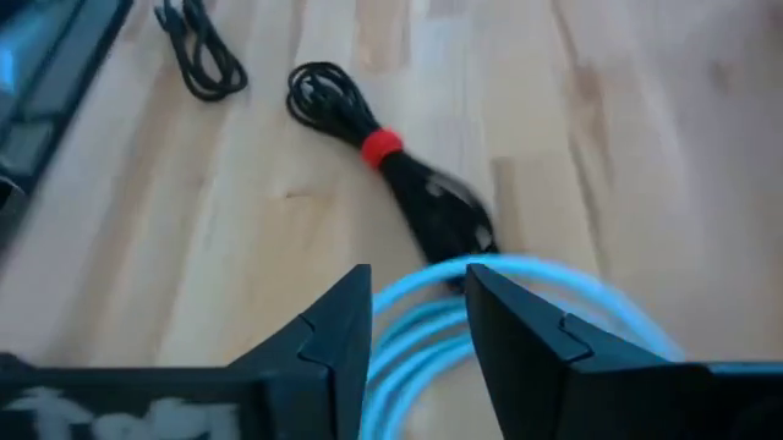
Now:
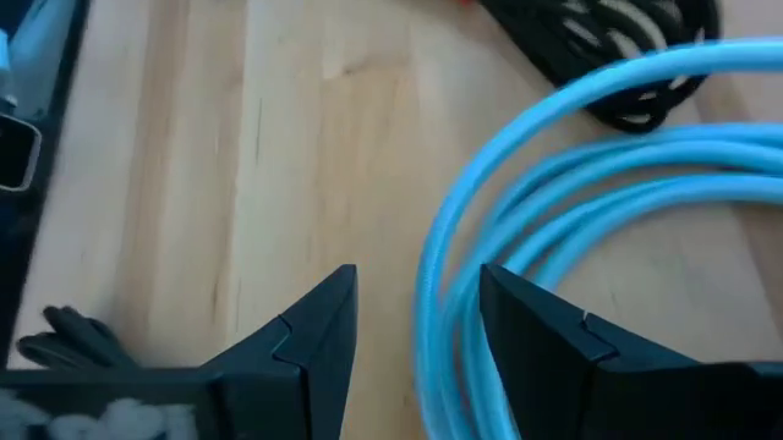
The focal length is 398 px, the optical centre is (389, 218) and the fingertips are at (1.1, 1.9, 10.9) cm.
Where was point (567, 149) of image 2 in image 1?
[424, 302]
